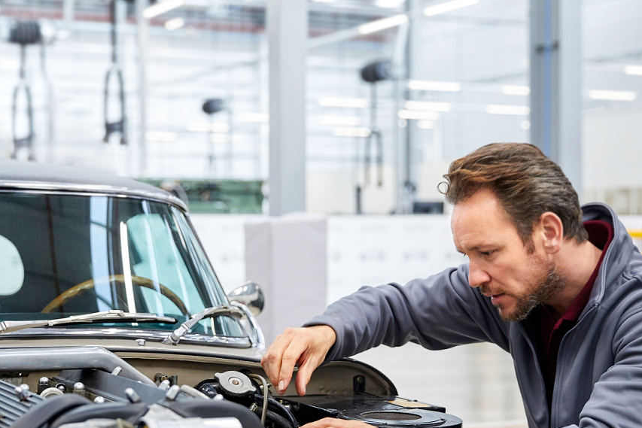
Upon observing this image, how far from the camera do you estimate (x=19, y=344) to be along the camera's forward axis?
2633mm

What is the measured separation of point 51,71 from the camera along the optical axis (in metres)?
26.2

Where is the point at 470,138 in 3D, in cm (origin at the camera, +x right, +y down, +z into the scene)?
(430, -219, 2892)

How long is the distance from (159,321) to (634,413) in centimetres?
142

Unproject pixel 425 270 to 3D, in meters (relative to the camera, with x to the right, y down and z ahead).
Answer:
(1.25, 0.68, 11.84)

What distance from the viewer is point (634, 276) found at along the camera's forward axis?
2415mm

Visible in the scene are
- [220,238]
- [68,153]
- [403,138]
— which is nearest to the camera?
[220,238]

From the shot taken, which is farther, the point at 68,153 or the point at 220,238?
the point at 68,153

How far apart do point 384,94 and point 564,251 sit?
85.6 ft

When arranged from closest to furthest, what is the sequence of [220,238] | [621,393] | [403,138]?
[621,393] < [220,238] < [403,138]

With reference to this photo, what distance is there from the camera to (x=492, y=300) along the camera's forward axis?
8.18 ft

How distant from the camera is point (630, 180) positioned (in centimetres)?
1906

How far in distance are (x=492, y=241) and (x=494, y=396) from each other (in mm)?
6234

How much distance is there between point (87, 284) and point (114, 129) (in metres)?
9.14

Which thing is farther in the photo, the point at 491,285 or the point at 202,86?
the point at 202,86

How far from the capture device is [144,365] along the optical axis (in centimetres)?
278

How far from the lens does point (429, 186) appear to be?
2307 cm

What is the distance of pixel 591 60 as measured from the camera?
24.6 meters

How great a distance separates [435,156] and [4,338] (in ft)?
75.5

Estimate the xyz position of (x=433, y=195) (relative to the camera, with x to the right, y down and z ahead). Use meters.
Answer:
(2.63, -0.43, 23.19)

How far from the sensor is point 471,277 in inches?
95.8

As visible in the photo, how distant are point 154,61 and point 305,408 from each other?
25.1 meters

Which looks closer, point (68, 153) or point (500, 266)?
point (500, 266)
